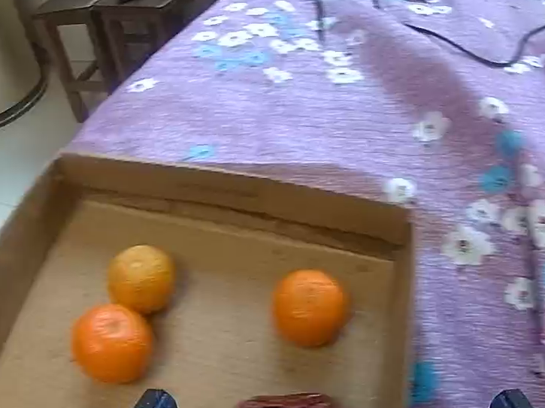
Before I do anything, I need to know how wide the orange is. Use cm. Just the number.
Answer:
3.6
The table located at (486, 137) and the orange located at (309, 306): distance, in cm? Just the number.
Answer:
15.5
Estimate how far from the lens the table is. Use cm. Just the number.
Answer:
26.4
